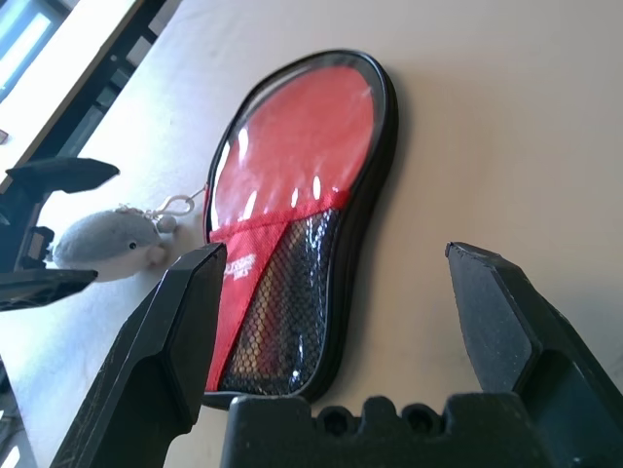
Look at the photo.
Where along the depth axis is point (454, 344), counting from the camera, in centimetres?
=> 17.4 cm.
Is the spot at (107, 243) in excess of 70 cm from the lens?
=> No.
Estimate depth: point (274, 326). Give it in centimetres.
=> 21.5 cm.
how far behind point (578, 266), depth-wise, is point (207, 141), in centimetres?
=> 25.8 cm.
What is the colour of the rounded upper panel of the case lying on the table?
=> Red
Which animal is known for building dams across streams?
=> The beaver
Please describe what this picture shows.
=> The picture shows a rounded case with a mesh section and a plush toy attached by a cord, lying on a pale table with dark robotic gripper fingers in view.
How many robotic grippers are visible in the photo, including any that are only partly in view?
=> There are two robotic grippers visible.
